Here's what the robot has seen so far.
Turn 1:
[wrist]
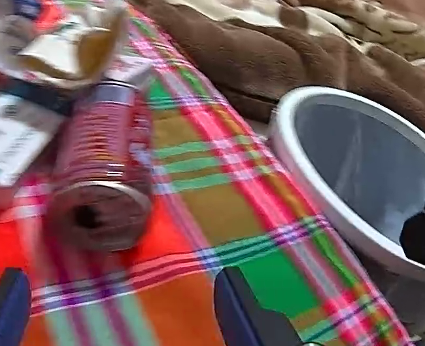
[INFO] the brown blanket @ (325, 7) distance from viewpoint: 97.7 cm.
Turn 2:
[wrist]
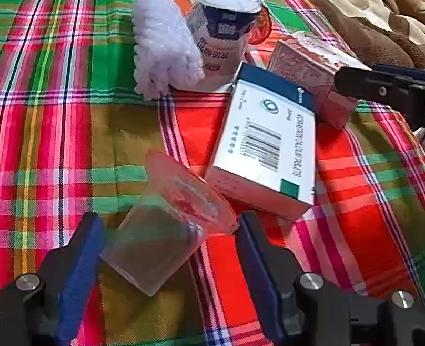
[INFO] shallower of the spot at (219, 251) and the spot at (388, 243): The spot at (219, 251).
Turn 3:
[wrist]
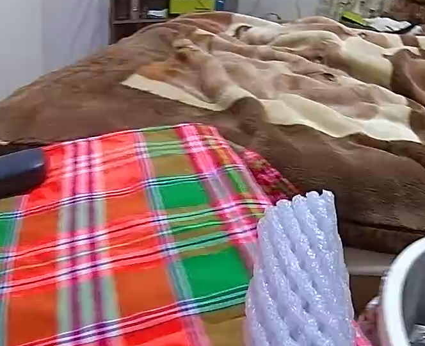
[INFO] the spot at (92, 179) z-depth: 39.9 cm.
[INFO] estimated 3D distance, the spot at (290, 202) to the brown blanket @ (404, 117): 72.9 cm.
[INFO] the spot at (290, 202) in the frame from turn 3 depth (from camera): 14.5 cm.
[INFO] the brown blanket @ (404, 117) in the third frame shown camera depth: 76.0 cm.
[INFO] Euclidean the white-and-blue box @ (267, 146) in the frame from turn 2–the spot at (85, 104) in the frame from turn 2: 10.4 cm.
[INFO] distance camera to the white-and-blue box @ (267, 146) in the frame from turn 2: 16.8 cm.
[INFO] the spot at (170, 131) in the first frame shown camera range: 28.8 cm.
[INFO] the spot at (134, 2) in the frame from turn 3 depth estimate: 224.7 cm.
